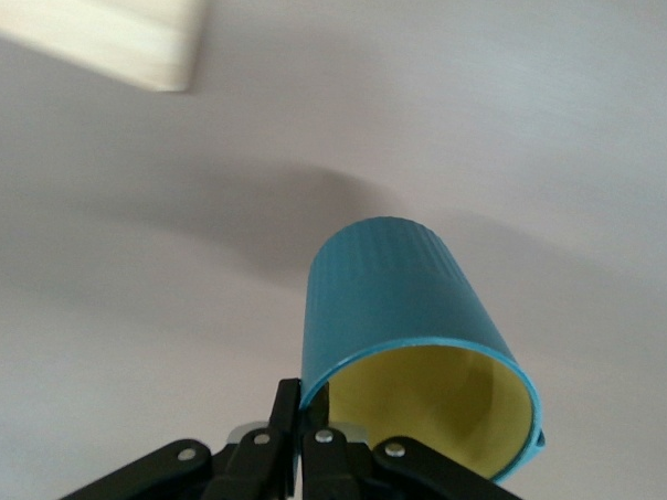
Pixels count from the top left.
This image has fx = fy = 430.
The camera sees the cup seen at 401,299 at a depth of 5.2 inches.
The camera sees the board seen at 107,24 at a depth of 9.9 inches.
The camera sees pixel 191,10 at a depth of 9.9 inches.
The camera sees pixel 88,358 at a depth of 14.8 inches.
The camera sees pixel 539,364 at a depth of 13.5 inches.
